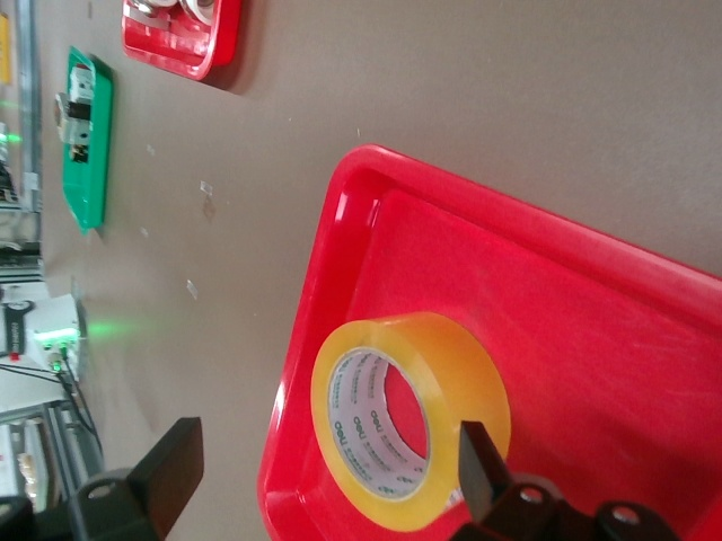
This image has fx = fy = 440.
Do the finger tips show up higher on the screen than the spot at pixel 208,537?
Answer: Yes.
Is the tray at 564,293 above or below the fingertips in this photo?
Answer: Above.
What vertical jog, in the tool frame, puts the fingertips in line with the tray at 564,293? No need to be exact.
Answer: Up: 2 inches.
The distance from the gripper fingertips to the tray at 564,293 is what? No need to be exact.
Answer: 5 inches.
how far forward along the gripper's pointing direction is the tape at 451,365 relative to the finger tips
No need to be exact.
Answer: 2 inches.
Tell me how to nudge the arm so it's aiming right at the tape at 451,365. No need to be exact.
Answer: Right: 2 inches, up: 0 inches.
